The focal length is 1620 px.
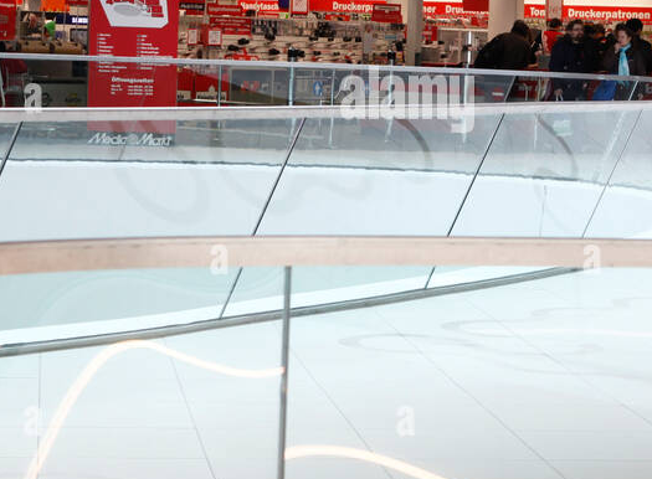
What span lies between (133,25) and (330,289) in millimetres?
13607

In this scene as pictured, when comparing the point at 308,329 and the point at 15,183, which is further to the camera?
the point at 15,183

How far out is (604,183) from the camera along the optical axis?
1116cm

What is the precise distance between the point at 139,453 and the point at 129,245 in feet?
2.14

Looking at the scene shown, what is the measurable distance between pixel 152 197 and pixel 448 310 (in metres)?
6.12

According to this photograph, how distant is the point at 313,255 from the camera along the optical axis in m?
4.70

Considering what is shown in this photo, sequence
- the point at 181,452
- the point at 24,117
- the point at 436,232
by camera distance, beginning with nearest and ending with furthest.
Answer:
1. the point at 181,452
2. the point at 24,117
3. the point at 436,232

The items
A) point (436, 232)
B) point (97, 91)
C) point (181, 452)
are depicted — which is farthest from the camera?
point (97, 91)

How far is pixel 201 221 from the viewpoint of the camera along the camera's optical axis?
1049 cm

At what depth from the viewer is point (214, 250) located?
4572 mm

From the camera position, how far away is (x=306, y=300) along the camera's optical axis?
433 centimetres

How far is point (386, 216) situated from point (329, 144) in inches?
34.9

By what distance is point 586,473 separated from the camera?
4406 mm

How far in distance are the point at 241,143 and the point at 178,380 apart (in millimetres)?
6048

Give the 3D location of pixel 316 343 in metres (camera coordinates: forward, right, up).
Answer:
(4.39, -0.03, -0.28)

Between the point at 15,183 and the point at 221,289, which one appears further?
the point at 15,183

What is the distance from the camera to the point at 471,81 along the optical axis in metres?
15.4

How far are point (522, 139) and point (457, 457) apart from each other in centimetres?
650

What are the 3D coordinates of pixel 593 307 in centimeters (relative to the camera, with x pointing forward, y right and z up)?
(466, 77, -20)

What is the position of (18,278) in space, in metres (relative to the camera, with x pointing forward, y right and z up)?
(4.54, -0.85, -0.11)

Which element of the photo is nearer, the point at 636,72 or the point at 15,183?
the point at 15,183

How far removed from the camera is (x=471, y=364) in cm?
468

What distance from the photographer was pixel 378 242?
15.4 feet
